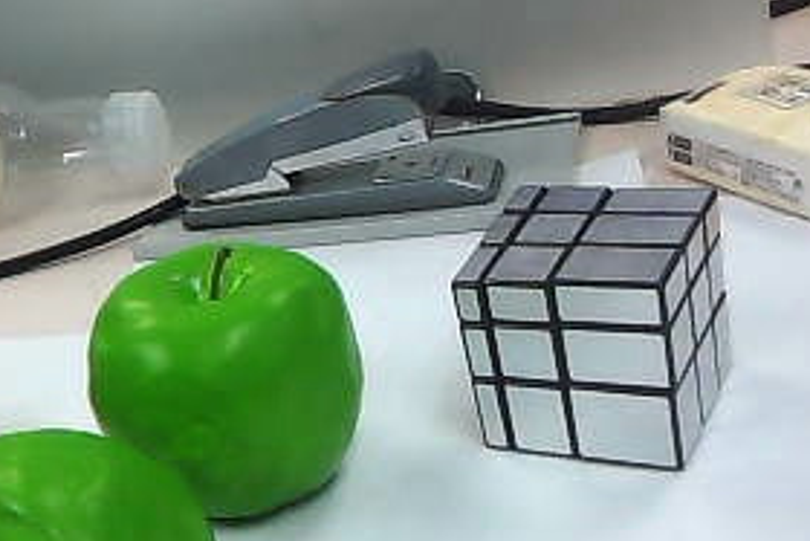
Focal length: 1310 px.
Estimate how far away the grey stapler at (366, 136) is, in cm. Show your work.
Actual size: about 16.0 cm
Edges: (200, 150), (575, 119)
Apparent size = sqrt((575 - 200)^2 + (150 - 119)^2) = 376 px
Distance = focal length * actual size / apparent size = 1310 * 16.0 / 376 = 55.7 cm
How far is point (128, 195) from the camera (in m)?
0.625
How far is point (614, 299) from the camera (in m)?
0.334
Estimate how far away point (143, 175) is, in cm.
61.3
